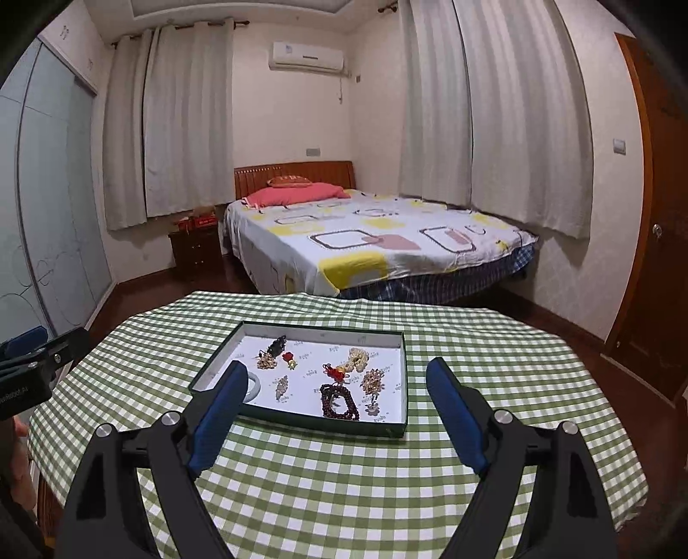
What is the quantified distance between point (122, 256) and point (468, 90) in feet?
10.994

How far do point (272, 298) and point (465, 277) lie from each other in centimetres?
80.3

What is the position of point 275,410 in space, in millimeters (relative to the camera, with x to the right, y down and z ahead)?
(-79, 154, 321)

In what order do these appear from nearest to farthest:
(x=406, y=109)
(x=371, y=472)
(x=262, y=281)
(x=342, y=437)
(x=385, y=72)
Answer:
(x=371, y=472) → (x=342, y=437) → (x=262, y=281) → (x=406, y=109) → (x=385, y=72)

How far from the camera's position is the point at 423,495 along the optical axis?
22.8cm

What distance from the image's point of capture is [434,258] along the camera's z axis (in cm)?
90.8

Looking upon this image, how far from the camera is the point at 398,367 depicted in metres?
0.438

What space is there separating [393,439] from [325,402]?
4.46 inches

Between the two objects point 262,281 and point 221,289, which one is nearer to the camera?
point 262,281

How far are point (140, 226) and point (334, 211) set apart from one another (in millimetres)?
1948

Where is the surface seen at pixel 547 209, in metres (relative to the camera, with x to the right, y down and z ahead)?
(1.265, -0.510, 1.128)

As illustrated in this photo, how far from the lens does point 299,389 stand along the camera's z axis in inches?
15.84

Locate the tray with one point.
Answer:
(400, 379)

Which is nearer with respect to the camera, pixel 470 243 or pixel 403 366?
pixel 403 366

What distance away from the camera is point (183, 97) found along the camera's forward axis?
1.642 metres

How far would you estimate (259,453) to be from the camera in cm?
29.2

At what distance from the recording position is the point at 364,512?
217 mm

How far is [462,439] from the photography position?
7.5cm
